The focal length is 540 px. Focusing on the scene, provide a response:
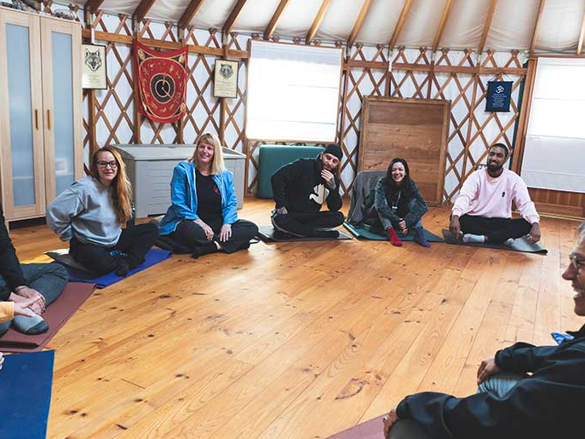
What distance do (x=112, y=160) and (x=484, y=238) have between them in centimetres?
306

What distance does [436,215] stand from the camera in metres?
5.88

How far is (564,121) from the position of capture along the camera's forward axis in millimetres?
6191

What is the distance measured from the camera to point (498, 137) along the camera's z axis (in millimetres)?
6485

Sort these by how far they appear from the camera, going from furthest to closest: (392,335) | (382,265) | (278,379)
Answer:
(382,265) > (392,335) > (278,379)

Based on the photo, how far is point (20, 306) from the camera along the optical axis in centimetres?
227

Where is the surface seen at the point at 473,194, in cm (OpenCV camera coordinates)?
(150, -20, 447)

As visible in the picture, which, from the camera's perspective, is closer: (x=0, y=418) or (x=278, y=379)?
(x=0, y=418)

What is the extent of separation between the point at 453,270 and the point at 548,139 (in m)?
3.44

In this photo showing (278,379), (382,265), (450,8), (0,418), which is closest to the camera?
(0,418)

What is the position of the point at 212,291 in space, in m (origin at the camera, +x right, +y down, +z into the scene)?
(-0.44, 0.40, 2.98)

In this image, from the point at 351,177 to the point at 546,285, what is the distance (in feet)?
11.8

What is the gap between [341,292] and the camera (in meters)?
3.09

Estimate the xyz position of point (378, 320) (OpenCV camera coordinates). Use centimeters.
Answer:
(43, 50, 269)

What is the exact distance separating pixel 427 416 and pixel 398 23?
572cm

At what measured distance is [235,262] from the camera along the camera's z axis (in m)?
3.60

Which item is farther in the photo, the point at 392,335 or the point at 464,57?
the point at 464,57

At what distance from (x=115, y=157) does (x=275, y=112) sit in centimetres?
358

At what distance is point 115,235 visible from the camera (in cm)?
324

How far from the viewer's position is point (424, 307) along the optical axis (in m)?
2.92

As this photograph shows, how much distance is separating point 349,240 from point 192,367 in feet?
8.38

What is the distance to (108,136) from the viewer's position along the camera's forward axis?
5.34 meters

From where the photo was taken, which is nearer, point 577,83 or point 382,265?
point 382,265
